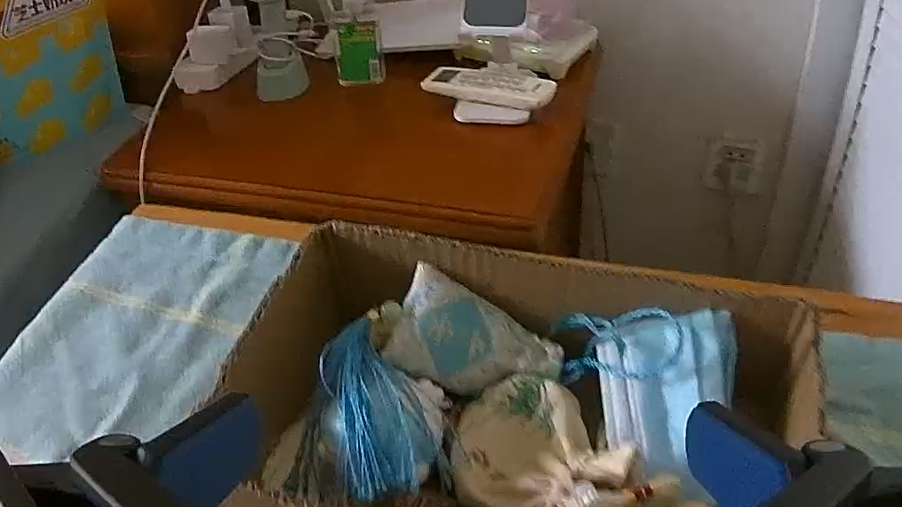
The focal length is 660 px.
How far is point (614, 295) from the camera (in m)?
0.278
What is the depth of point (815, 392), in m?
0.219
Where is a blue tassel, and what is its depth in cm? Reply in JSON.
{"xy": [371, 415], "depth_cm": 23.9}
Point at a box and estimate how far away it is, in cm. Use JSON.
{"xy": [802, 352], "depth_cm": 24.3}
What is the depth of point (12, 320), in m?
0.556
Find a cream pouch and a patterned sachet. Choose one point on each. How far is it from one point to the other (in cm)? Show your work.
Cream pouch: pixel (530, 446), depth ≈ 25.6 cm
Patterned sachet: pixel (459, 335), depth ≈ 28.5 cm
Difference in the image plane ≈ 5.1 cm
Depth difference = 28.5 - 25.6 = 2.9 cm
Straight-line distance = √(difference in the image plane² + depth difference²) = √(5.1² + 2.9²) = 5.9 cm
